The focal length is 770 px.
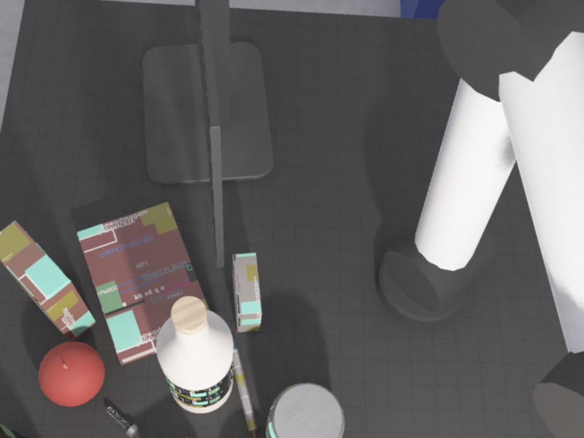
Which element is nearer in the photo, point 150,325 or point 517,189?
point 150,325

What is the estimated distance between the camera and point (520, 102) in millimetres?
521

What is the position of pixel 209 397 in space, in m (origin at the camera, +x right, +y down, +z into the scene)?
(-0.089, 0.194, 0.831)

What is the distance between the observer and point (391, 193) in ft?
3.437

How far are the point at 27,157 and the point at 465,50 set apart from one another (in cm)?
68.0

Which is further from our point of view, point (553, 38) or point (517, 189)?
point (517, 189)

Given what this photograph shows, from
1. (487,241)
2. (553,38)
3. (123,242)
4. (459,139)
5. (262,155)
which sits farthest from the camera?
(262,155)

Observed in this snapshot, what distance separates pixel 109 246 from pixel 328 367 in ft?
1.027

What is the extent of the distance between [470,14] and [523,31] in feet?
0.145

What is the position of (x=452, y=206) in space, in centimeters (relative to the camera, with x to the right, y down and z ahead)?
(15.5, -1.2, 73.5)

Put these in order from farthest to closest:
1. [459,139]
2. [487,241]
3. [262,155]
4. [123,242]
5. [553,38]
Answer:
1. [262,155]
2. [123,242]
3. [487,241]
4. [459,139]
5. [553,38]

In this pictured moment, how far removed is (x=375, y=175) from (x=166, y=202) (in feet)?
0.947

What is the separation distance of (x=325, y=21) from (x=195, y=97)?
0.238 meters

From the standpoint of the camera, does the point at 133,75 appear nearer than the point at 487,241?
No

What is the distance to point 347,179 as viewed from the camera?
41.38 inches

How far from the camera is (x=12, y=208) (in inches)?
39.34

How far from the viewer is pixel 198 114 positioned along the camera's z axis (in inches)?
41.84

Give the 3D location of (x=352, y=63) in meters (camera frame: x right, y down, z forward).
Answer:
(0.089, -0.228, 1.126)

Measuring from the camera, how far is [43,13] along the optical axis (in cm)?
112.1

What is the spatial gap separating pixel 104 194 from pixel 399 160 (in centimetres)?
40.6

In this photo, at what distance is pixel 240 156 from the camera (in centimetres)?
104.2

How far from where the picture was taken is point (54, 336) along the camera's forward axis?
0.938 metres

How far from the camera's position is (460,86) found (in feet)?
2.032
